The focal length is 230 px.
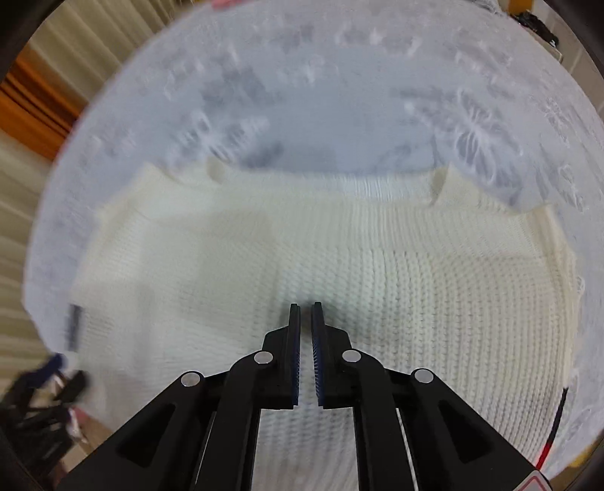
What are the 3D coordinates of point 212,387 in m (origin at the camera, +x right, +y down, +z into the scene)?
(-0.031, 0.046, 0.067)

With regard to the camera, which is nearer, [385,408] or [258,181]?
[385,408]

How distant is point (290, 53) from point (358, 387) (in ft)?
1.15

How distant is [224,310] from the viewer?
137 mm

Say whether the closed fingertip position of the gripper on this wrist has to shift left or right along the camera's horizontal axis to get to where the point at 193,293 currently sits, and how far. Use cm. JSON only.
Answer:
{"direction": "left", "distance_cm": 7.4}

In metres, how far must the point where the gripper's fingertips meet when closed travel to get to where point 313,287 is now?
0.02

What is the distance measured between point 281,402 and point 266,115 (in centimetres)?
22.5

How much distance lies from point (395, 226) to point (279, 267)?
79 millimetres

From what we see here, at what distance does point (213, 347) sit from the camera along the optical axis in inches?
5.07

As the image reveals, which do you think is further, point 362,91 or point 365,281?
point 362,91

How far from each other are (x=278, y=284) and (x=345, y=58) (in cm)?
27.1

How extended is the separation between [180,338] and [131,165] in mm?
228

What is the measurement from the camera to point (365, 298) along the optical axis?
0.412 ft

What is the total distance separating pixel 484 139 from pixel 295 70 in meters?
0.22

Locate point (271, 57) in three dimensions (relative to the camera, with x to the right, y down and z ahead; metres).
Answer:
(-0.042, -0.262, 0.228)

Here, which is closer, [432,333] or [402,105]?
[432,333]

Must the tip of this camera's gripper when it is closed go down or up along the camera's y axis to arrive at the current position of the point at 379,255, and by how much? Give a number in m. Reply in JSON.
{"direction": "up", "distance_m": 0.036}

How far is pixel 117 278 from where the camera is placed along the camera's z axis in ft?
0.50

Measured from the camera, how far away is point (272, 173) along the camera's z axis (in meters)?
0.17

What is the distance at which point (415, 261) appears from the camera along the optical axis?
129mm

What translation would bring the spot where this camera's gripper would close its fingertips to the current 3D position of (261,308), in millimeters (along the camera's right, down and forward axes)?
(-26, -5, 4)

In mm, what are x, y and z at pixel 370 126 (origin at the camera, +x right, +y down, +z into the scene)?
(57, -109, 172)

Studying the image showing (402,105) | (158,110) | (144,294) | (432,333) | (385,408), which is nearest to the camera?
(385,408)

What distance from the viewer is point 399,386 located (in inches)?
2.64

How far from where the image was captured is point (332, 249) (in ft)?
0.46

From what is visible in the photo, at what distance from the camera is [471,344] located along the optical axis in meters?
0.10

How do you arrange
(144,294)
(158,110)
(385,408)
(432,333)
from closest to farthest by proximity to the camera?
(385,408) → (432,333) → (144,294) → (158,110)
